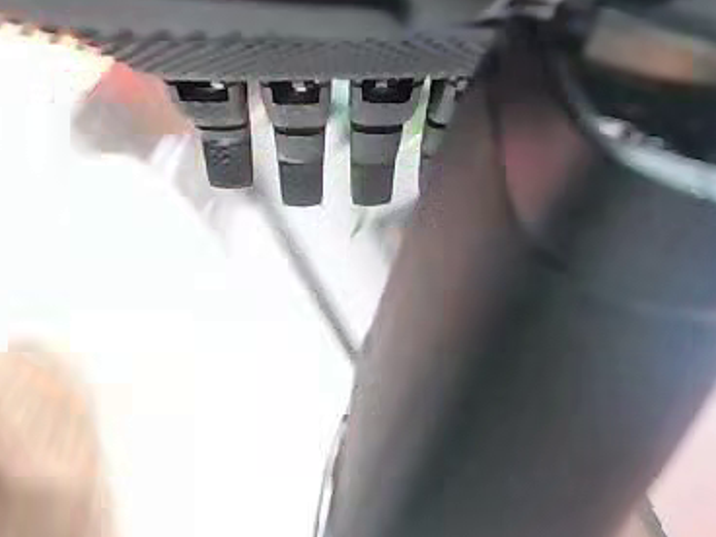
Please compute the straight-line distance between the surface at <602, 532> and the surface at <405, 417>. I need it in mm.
37 mm.
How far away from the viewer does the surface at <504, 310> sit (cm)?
6.3 cm.
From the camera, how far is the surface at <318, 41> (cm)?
6.7 cm.
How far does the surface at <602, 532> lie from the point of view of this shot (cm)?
9.1 cm.
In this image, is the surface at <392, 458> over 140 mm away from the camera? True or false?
False.
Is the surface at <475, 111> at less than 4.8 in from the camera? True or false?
True.
